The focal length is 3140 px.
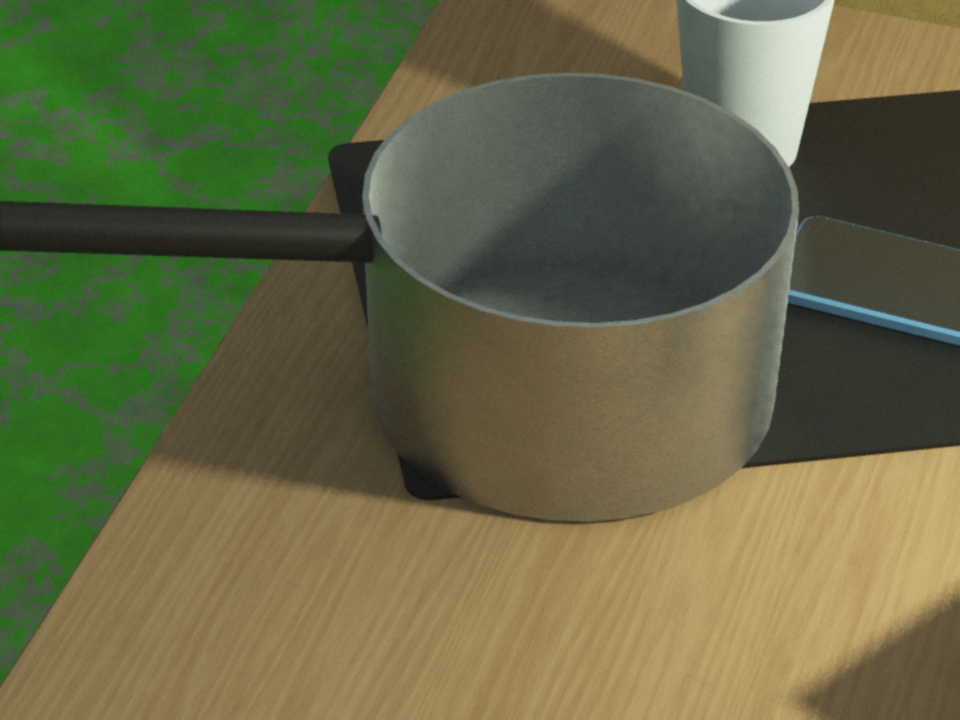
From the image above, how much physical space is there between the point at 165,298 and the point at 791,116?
1.127 meters

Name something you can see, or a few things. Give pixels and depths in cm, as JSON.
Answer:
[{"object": "pot", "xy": [544, 244], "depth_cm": 157.3}]

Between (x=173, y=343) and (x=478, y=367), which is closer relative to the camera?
(x=478, y=367)

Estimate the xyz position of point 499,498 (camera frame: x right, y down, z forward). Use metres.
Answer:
(0.009, 0.063, 1.435)

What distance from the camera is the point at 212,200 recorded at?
2779 millimetres

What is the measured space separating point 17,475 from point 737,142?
3.684ft

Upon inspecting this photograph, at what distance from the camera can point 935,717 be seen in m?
1.344

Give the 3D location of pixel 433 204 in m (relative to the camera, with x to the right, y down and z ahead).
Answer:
(-0.023, -0.076, 1.525)

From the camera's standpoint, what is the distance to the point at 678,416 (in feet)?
4.619

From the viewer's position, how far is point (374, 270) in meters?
1.427

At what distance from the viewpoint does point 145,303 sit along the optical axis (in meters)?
2.661

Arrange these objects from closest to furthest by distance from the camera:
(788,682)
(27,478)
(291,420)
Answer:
(788,682) → (291,420) → (27,478)

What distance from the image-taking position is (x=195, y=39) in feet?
9.789

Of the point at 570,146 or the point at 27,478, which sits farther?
the point at 27,478

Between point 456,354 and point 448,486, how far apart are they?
8.2 centimetres

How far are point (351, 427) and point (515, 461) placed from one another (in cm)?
10.7

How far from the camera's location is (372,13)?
3024 millimetres

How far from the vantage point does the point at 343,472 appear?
1464 mm
